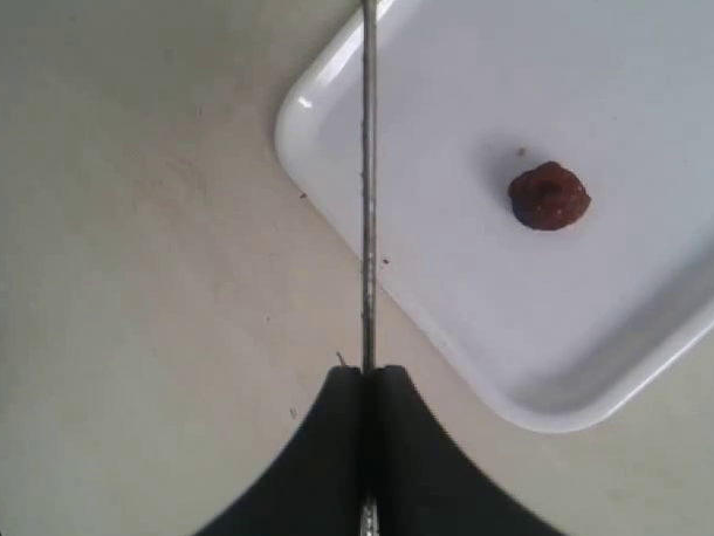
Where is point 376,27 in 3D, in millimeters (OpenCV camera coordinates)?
(9, -110, 261)

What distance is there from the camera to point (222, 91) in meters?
0.304

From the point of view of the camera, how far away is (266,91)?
0.291 metres

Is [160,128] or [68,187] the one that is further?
[68,187]

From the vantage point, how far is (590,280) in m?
0.208

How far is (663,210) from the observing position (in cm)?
20.0

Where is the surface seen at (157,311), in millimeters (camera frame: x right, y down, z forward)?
(-104, 23, 303)

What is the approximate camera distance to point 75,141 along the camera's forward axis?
1.160ft

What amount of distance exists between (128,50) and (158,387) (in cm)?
19.9

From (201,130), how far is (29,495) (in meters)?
0.223

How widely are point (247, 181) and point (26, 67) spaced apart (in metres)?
0.214

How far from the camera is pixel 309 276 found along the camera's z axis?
0.864 feet

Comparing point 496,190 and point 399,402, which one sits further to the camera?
point 496,190

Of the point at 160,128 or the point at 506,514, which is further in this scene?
the point at 160,128

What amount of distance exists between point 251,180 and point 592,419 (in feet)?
0.610

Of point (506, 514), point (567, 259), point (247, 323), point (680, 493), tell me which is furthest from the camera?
point (247, 323)

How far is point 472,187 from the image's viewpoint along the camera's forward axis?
233mm

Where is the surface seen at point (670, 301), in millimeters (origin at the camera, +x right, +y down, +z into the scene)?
(105, 11, 195)

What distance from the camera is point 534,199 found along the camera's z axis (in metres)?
0.205

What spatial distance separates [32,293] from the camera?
1.154 feet

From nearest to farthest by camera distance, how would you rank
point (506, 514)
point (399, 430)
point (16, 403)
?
point (506, 514)
point (399, 430)
point (16, 403)

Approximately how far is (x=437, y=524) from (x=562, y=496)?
0.520 feet
